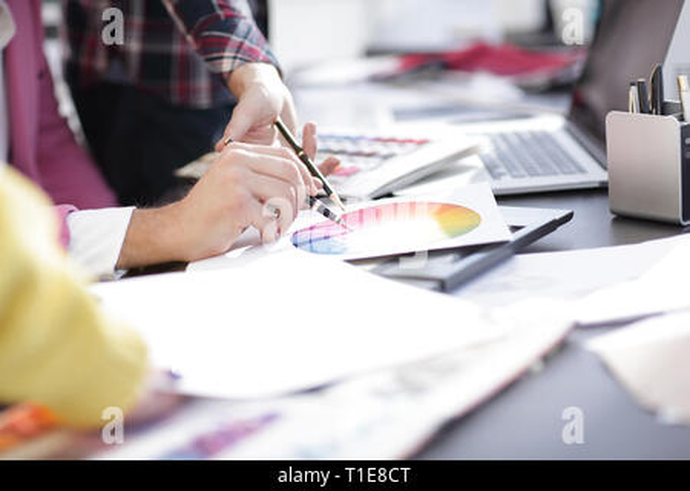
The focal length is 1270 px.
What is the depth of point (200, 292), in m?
0.922
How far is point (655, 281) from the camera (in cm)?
91.9
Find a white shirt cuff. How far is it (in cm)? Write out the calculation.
Pixel: (98, 240)
Endpoints: (94, 275), (103, 209)
Size in the image = √((103 − 94)² + (275 − 209)²) = 67 px
Physical size ≈ 5.5 cm
Depth = focal length × physical size / size in the image = 1270 × 5.5 / 67 = 104.3 cm
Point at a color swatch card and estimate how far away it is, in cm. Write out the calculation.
Pixel: (388, 227)
Endpoints: (189, 267), (502, 215)
Size in the image = √((502 − 189)² + (267 − 215)²) = 317 px
Physical size ≈ 25.8 cm
Depth = focal length × physical size / size in the image = 1270 × 25.8 / 317 = 103.4 cm
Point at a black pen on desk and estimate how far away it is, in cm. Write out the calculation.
Pixel: (318, 206)
Endpoints: (226, 140), (350, 229)
Size in the image = √((350 − 226)² + (229 − 140)²) = 153 px
Physical size ≈ 12.9 cm
Depth = focal length × physical size / size in the image = 1270 × 12.9 / 153 = 107.1 cm
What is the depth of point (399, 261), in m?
0.968
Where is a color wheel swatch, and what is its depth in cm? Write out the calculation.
Pixel: (388, 229)
Endpoints: (292, 241), (480, 217)
Size in the image = √((480 − 292)² + (241 − 217)²) = 190 px
Physical size ≈ 15.4 cm
Depth = focal length × physical size / size in the image = 1270 × 15.4 / 190 = 102.9 cm
